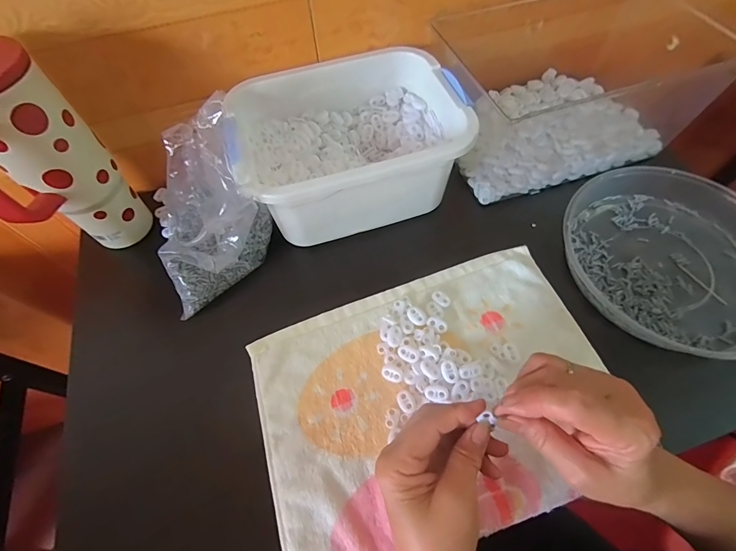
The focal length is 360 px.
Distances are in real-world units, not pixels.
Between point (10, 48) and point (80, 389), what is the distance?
32.1cm

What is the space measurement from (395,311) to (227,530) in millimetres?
334

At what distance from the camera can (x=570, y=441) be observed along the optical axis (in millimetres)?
240

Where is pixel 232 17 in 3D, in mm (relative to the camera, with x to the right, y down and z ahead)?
(-140, -266, 376)

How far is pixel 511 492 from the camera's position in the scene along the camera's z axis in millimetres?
313

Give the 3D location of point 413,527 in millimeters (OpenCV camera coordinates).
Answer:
(29, 156, 227)

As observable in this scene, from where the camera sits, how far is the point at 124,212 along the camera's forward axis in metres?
0.434

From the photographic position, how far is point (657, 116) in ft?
1.595

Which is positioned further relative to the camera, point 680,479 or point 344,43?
point 344,43

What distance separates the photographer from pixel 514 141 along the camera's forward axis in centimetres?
50.1

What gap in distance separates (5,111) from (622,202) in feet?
2.117

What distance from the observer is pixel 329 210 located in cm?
39.3

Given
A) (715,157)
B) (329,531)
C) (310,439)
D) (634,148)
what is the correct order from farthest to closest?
(715,157)
(634,148)
(310,439)
(329,531)

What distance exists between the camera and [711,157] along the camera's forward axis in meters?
1.159

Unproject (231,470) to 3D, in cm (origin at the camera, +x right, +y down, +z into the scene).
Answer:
(-17.7, 25.4, 47.4)

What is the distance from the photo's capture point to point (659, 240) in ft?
1.433

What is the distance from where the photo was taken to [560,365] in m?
0.255

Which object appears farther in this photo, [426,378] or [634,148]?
[634,148]

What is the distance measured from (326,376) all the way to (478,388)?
148mm

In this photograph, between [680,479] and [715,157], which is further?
[715,157]

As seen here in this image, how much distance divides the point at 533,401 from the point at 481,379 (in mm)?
128

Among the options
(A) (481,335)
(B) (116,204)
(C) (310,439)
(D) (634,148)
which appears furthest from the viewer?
(D) (634,148)

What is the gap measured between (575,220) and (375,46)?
12.78 inches
